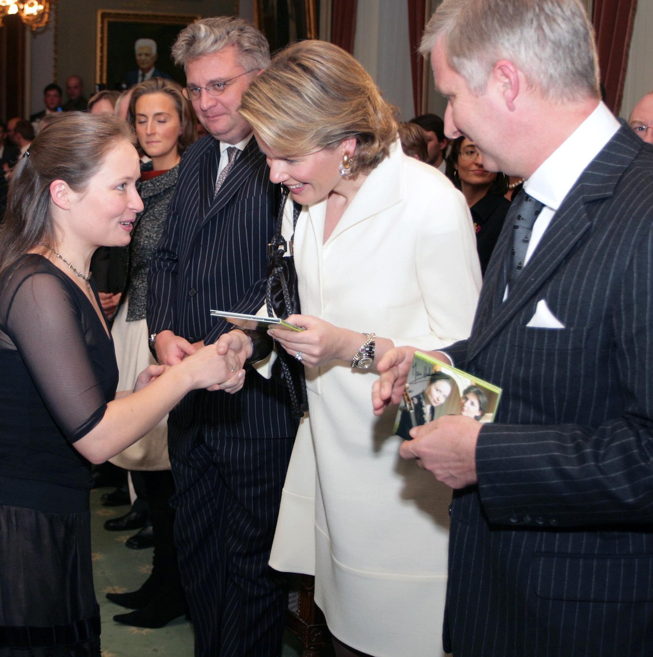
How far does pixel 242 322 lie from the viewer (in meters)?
2.16

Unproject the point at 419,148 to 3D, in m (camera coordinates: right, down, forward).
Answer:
(0.43, -0.84, 4.22)

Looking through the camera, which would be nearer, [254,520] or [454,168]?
[254,520]

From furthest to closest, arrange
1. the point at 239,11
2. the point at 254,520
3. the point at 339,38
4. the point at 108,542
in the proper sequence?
the point at 239,11, the point at 339,38, the point at 108,542, the point at 254,520

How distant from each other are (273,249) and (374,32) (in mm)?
6691

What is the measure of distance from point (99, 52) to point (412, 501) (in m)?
12.9

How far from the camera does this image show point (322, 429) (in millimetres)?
2335

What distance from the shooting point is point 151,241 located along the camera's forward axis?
12.6 ft

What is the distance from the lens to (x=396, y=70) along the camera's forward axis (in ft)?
27.9

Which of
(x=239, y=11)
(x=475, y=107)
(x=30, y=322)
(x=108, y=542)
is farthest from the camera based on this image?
(x=239, y=11)

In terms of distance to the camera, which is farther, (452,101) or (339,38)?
(339,38)

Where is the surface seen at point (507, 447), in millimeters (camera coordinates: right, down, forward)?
(299, 197, 1502)

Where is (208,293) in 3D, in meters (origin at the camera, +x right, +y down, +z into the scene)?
(-0.37, -0.11, 2.82)

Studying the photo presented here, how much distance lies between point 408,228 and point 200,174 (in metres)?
1.05

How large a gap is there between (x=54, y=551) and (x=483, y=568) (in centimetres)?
100

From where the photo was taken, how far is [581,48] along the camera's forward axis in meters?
1.53

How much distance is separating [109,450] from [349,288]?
72cm

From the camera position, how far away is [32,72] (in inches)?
585

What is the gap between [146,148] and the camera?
13.1ft

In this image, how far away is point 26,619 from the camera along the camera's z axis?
6.61 feet

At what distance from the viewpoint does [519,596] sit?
1593 millimetres

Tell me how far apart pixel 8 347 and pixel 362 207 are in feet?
2.98
